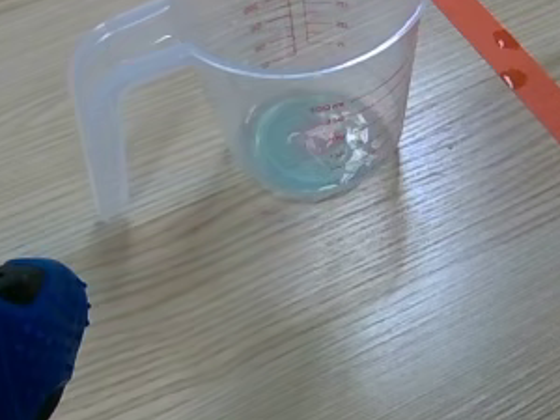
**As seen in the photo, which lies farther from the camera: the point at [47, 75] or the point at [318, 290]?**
The point at [47, 75].

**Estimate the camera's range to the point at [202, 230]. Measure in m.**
0.306 m.

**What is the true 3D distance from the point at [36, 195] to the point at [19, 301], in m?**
0.238 m.

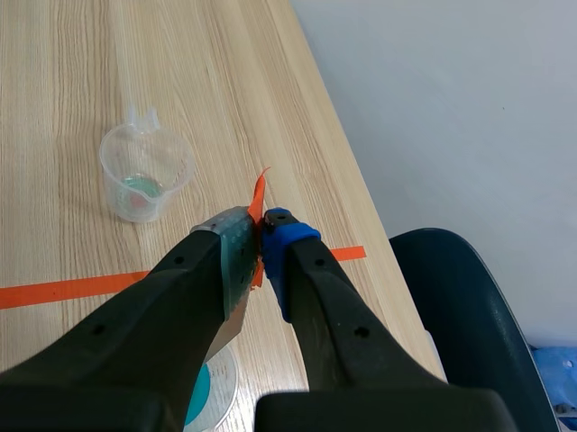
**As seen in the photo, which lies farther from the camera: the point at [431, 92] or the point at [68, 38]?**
The point at [431, 92].

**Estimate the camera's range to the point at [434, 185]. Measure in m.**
1.125 m.

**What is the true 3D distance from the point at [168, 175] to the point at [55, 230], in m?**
0.145 m.

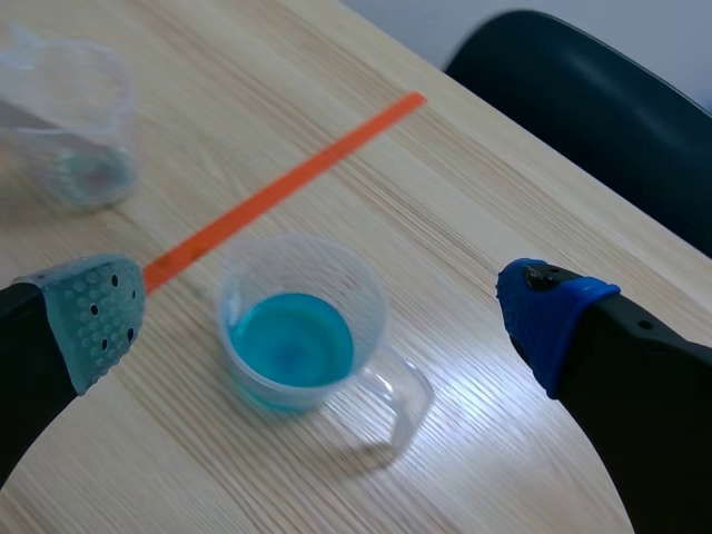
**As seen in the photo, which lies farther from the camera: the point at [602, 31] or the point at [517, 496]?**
The point at [602, 31].

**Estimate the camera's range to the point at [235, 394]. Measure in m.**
0.285 m.

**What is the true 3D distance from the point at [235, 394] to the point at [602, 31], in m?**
1.293 m.

